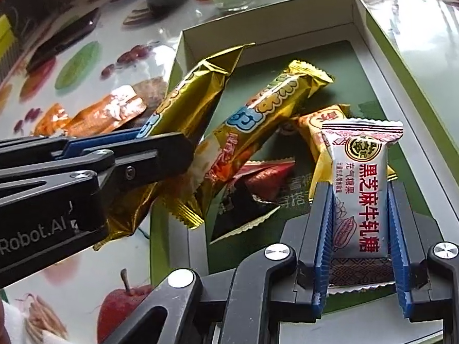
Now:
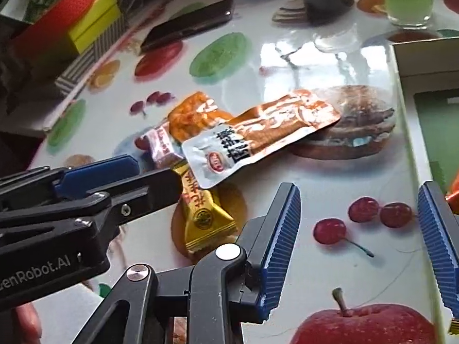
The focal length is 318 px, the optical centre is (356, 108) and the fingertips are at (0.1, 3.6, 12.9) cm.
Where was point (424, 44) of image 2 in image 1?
[213, 24]
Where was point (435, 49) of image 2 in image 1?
[225, 26]
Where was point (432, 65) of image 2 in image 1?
[229, 43]
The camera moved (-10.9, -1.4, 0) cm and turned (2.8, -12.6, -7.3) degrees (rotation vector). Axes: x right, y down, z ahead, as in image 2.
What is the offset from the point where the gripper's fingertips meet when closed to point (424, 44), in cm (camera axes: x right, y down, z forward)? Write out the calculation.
Match in image 1: (213, 24)
Lens distortion: too large to triangulate
Depth by eye ≈ 25.4 cm
Right of the camera ≈ 5.6 cm
Down from the camera ≈ -5.2 cm
From the fingertips = (right, down, depth) − fingertips = (5.6, -5.2, 25.4) − (0.1, 3.6, 12.9) = (5.5, -8.8, 12.5) cm
Is that point where the fingertips would close? no
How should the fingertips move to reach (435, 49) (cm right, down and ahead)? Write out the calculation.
Match in image 1: (225, 26)
Lens distortion: too large to triangulate
Depth by eye ≈ 25.7 cm
Right of the camera ≈ 6.6 cm
Down from the camera ≈ -4.9 cm
From the fingertips = (right, down, depth) − fingertips = (6.6, -4.9, 25.7) − (0.1, 3.6, 12.9) = (6.5, -8.5, 12.8) cm
Is that point where the fingertips would close? no
